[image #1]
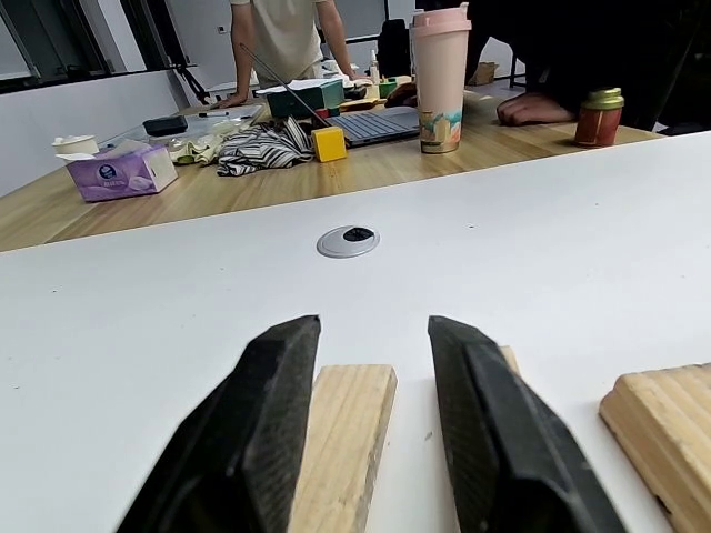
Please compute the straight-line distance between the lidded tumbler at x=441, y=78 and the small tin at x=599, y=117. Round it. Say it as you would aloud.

Twenty-one centimetres

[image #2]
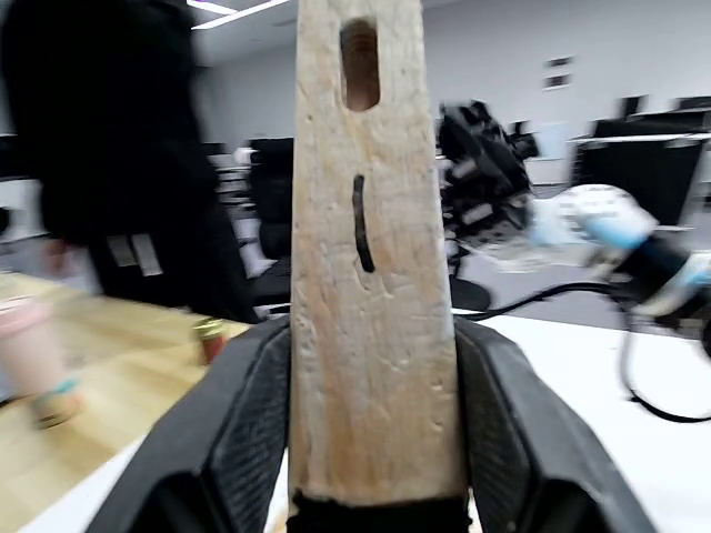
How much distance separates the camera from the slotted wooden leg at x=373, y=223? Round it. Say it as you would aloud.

Eight centimetres

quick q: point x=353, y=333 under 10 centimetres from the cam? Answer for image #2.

Yes

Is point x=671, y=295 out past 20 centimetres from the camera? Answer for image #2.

Yes

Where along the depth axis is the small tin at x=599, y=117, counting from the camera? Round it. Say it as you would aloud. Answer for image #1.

Forty-three centimetres

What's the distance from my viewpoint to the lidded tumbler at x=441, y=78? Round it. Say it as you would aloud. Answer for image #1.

Forty-seven centimetres

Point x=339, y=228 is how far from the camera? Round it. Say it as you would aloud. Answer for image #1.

Thirty-one centimetres

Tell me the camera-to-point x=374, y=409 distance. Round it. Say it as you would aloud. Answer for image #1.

Thirteen centimetres

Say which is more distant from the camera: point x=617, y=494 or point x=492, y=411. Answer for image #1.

Point x=617, y=494

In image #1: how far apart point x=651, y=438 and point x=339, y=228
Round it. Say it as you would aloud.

Twenty-six centimetres

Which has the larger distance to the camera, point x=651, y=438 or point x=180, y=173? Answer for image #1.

Point x=180, y=173

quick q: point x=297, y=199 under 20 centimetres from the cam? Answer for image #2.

Yes

